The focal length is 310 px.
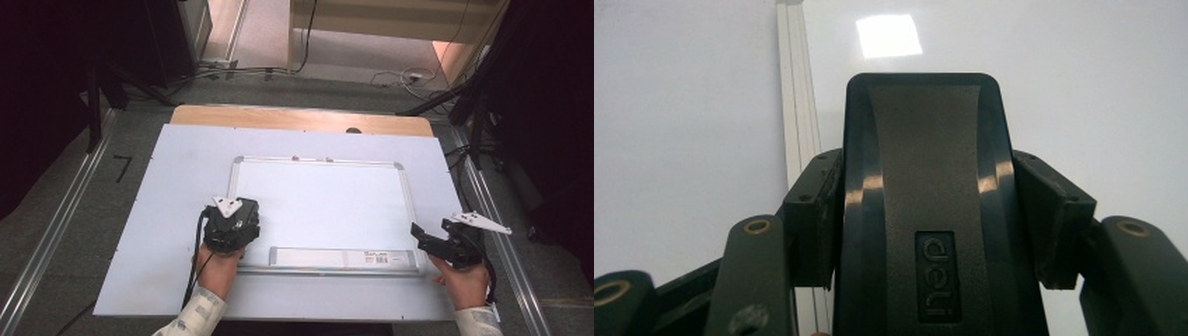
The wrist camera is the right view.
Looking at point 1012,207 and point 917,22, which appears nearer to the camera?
point 1012,207

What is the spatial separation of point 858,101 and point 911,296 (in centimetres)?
5.8

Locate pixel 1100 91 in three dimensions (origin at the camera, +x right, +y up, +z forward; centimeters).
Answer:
(13.3, 4.9, 19.1)

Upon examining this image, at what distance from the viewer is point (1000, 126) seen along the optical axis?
91 mm

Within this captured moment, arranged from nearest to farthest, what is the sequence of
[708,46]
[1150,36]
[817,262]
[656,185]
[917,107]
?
1. [817,262]
2. [917,107]
3. [656,185]
4. [708,46]
5. [1150,36]

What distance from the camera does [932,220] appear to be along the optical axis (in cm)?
7.7

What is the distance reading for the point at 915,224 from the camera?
0.077m

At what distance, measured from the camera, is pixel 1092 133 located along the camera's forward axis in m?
0.174

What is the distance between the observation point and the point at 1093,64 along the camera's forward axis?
203 millimetres

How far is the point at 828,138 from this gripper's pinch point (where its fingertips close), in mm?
66

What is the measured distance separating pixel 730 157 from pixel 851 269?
117 millimetres

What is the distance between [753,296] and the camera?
4.9 cm

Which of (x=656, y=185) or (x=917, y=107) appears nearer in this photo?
(x=917, y=107)

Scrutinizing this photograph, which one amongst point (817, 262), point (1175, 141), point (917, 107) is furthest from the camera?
point (1175, 141)

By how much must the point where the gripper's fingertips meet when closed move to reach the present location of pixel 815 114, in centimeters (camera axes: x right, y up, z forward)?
(-5.0, 3.1, 5.1)

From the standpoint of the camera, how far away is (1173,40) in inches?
8.78

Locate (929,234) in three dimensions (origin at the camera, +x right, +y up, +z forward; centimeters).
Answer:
(1.0, -1.6, 7.5)

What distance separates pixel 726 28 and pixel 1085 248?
0.784ft

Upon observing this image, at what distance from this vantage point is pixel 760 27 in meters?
0.210

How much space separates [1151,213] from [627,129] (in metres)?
0.276

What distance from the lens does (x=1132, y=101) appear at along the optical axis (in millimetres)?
189

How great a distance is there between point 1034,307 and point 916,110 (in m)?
0.060

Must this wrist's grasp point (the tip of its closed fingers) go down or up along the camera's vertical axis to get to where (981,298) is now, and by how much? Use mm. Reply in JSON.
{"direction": "down", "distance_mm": 28}

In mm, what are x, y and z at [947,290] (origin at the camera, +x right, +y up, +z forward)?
(13, -28, 69)

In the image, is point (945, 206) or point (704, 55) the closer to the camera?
point (945, 206)

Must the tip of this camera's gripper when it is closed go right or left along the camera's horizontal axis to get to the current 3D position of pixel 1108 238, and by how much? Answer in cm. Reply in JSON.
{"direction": "right", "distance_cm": 3.4}

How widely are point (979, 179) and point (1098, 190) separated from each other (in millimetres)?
110
